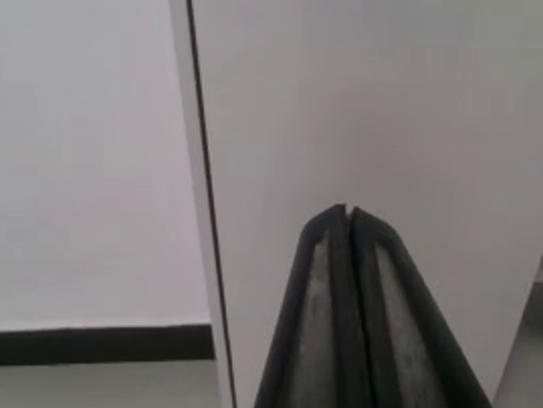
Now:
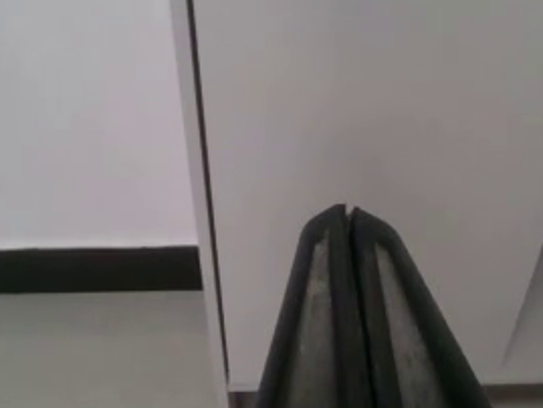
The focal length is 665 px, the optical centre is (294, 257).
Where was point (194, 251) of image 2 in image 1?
[208, 321]
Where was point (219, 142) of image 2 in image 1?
[238, 310]
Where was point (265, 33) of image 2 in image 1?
[276, 240]
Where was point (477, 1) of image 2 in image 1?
[443, 213]
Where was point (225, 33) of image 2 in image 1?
[244, 241]
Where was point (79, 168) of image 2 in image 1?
[107, 264]
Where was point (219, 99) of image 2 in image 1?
[239, 283]
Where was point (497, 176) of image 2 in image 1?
[465, 323]
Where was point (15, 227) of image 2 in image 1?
[49, 311]
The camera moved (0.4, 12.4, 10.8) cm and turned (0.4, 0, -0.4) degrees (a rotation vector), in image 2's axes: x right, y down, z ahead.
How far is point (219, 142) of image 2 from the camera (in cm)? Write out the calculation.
In image 1: (238, 310)
Lens distortion: small
With the camera's turn undone = (238, 310) rotated by (-0.4, 0, 0.4) degrees = (238, 314)
Parallax in y = 314 − 142 = 172 px
Pixels from centre = 314 − 257 = 57 px
Depth = (focal length × move down − pixels from centre × move ahead) / parallax = (665 × 12.4 − 57 × 10.8) / 172 = (8246 − 615.6) / 172 = 7630.4 / 172 = 44.4 cm
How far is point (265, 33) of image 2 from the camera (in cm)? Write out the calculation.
In image 1: (276, 240)
Lens distortion: small
With the camera's turn undone = (276, 240) rotated by (-0.4, 0, 0.4) degrees = (276, 245)
Parallax in y = 245 − 33 = 212 px
Pixels from centre = 245 − 257 = -12 px
Depth = (focal length × move down − pixels from centre × move ahead) / parallax = (665 × 12.4 − (-12) × 10.8) / 212 = (8246 − (-129.6)) / 212 = 8375.6 / 212 = 39.5 cm
